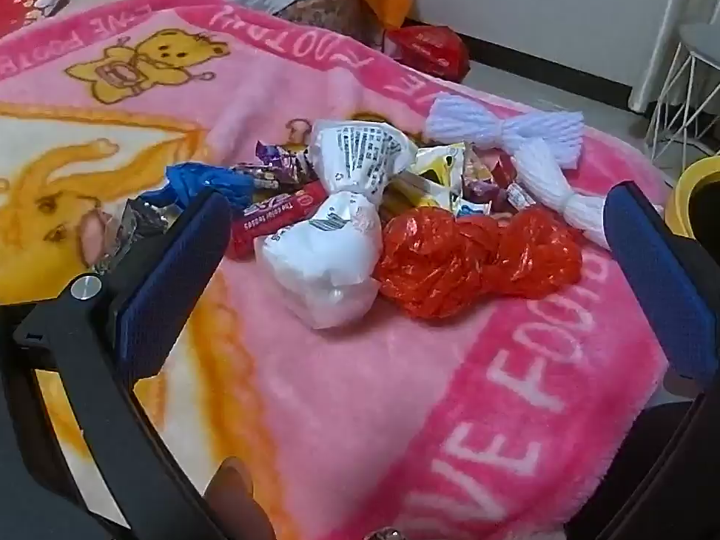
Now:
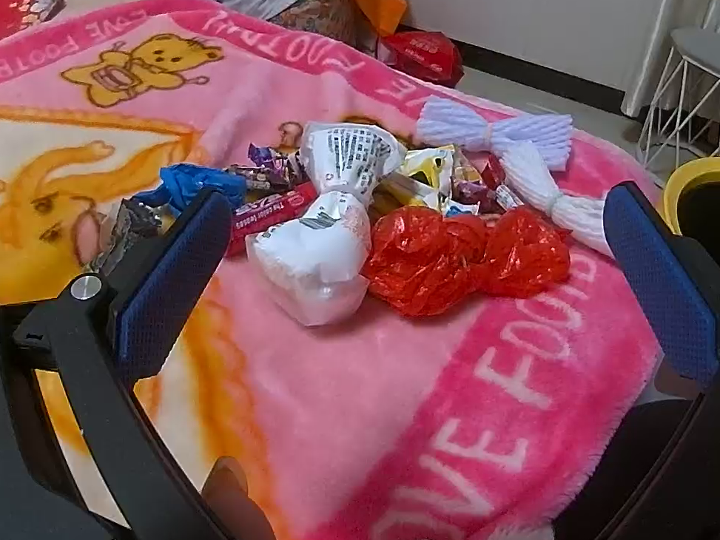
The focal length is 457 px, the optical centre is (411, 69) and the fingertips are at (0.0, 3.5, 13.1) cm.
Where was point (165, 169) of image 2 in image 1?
[171, 167]
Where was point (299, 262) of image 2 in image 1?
[309, 266]
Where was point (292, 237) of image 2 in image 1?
[302, 239]
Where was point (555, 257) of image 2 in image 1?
[567, 258]
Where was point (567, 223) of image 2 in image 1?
[580, 222]
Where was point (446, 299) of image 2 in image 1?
[458, 301]
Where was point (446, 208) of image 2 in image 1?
[457, 207]
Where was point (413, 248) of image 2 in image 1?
[425, 250]
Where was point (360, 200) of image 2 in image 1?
[371, 201]
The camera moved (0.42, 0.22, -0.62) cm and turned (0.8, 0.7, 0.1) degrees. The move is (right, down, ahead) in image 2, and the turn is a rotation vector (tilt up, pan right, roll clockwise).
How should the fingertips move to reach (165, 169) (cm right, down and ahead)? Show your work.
Match in image 1: (171, 167)
Lens distortion: too large to triangulate
Estimated depth ≈ 29.1 cm
Right of the camera ≈ -17.9 cm
Down from the camera ≈ 7.2 cm
Offset = (right, down, depth) − fingertips = (-17.9, 7.2, 29.1) − (0.0, 3.5, 13.1) = (-17.9, 3.7, 16.0) cm
If I closed now, would that point be between the fingertips? no
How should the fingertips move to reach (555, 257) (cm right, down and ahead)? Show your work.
Match in image 1: (567, 258)
Lens distortion: too large to triangulate
Estimated depth ≈ 29.1 cm
Right of the camera ≈ 10.1 cm
Down from the camera ≈ 13.3 cm
Offset = (right, down, depth) − fingertips = (10.1, 13.3, 29.1) − (0.0, 3.5, 13.1) = (10.1, 9.8, 16.0) cm
If I closed now, would that point be between the fingertips? no
